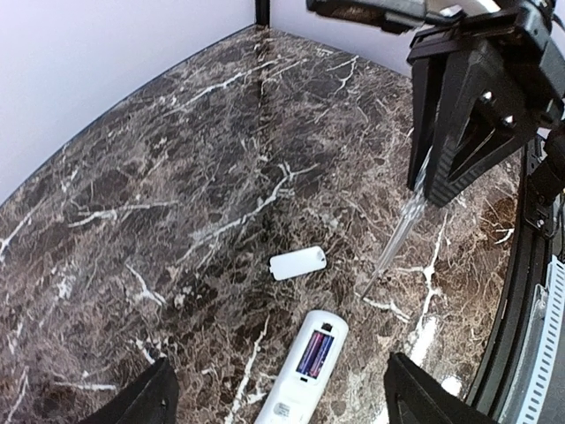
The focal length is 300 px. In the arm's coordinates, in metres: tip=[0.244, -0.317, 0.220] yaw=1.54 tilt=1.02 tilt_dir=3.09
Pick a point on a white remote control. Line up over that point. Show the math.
White remote control: at (297, 390)
Where the gripper would land: (275, 388)
Error right in the picture ≈ 0.020 m
Error up in the picture ≈ -0.002 m
Picture right, in the arm's axes = (cos(yaw), sin(yaw)) = (cos(1.54), sin(1.54)) = (0.031, 1.000)
Picture up, in the arm's axes = (-sin(yaw), cos(yaw)) = (-1.000, 0.031)
Move = error right · picture right + error up · picture up = 0.020 · (0.031, 1.000) + (-0.002) · (-1.000, 0.031) = (0.003, 0.020) m
Target = tip + move = (0.244, -0.317) + (0.003, 0.020) = (0.247, -0.297) m
Distance to move = √(0.003² + 0.020²) = 0.02022 m
Lined up before moving (within 0.02 m)? 0.02022 ≥ 0.02, so no
